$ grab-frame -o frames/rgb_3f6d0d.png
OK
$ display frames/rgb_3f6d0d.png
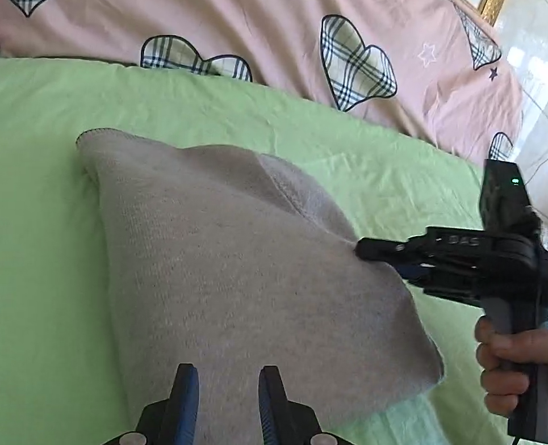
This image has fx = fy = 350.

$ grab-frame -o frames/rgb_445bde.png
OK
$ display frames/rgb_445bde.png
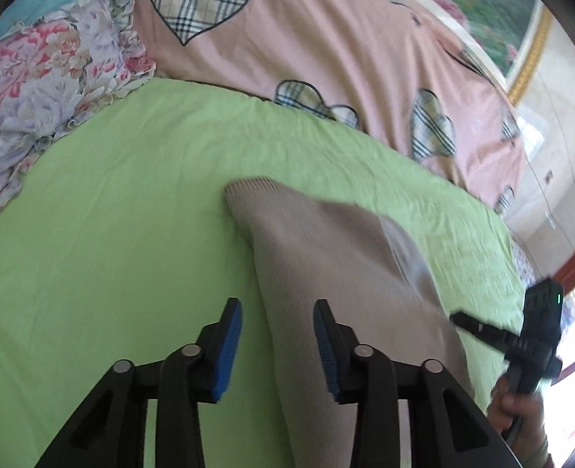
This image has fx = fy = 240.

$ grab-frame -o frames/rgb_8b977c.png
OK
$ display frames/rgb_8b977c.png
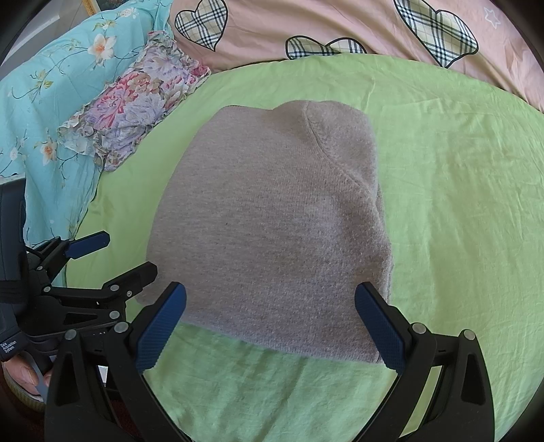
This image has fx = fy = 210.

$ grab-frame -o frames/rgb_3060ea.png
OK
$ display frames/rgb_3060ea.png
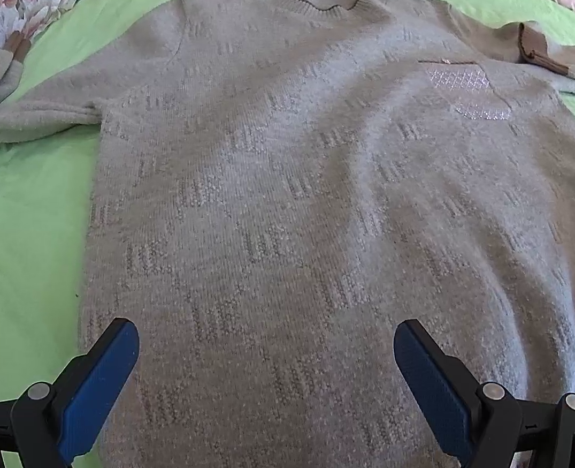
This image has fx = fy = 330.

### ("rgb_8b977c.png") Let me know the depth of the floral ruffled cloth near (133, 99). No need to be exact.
Roughly 0.40 m

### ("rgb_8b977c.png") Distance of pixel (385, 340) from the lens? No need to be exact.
Roughly 0.07 m

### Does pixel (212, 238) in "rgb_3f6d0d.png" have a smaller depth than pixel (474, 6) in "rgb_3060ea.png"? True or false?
True

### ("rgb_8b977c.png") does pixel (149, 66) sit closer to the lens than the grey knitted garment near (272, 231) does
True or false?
False

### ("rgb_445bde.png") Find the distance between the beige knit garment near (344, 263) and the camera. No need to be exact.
Roughly 0.22 m

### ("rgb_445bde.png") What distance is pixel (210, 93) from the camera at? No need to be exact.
Roughly 0.36 m

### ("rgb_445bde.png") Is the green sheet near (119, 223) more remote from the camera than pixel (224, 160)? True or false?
False

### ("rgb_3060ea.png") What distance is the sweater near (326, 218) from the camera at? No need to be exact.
Roughly 0.19 m

